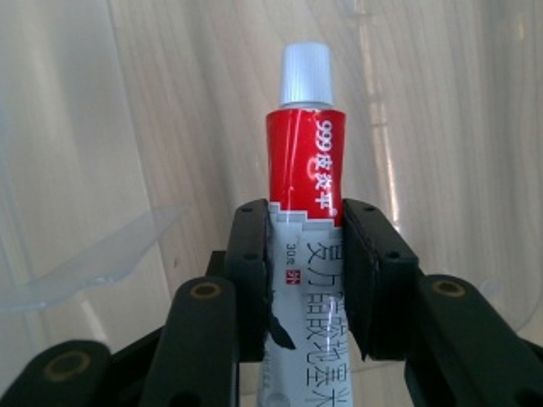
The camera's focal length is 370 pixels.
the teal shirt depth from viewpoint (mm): not found
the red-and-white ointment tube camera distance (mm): 87
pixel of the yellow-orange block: yellow-orange block not found
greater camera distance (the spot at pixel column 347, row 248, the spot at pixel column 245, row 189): spot at pixel column 245, row 189
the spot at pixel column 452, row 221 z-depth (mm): 167
